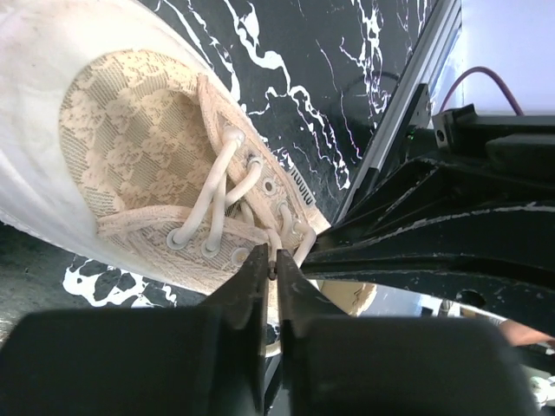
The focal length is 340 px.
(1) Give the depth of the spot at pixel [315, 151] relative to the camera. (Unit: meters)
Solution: 0.298m or so.
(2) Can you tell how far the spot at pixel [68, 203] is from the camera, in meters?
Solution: About 0.103m from the camera.
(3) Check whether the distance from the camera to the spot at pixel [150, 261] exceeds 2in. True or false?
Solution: True
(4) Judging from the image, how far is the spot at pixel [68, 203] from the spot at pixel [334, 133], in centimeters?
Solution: It comes to 25.5cm.
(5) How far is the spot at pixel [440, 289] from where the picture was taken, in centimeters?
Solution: It's roughly 13.3cm from the lens.
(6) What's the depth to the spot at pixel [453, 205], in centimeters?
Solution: I'd estimate 14.5cm.
